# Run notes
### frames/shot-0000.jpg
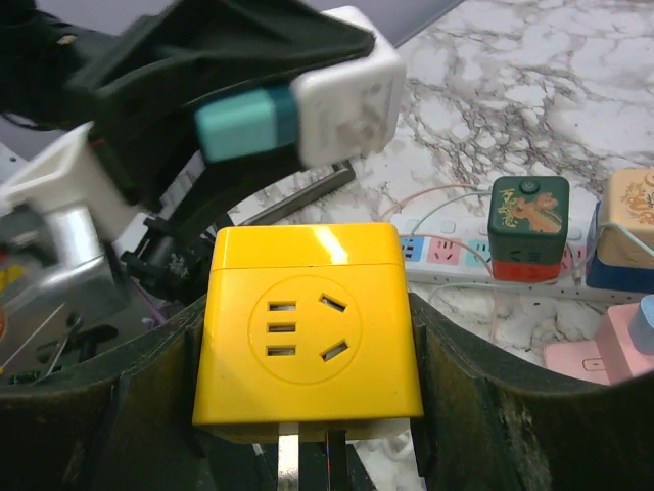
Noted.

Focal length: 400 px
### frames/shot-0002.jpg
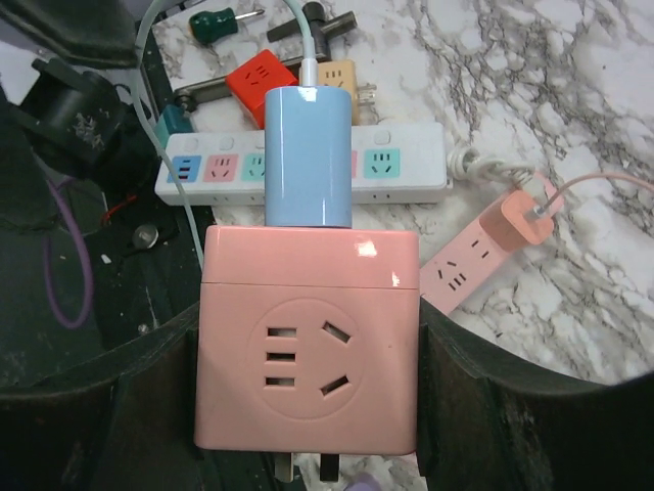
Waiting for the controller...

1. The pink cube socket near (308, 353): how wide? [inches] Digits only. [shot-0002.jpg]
2.2
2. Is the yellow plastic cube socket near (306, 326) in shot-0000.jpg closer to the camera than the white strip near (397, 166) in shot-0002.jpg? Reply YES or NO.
YES.
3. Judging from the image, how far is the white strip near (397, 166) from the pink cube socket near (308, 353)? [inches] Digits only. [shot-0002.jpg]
12.2
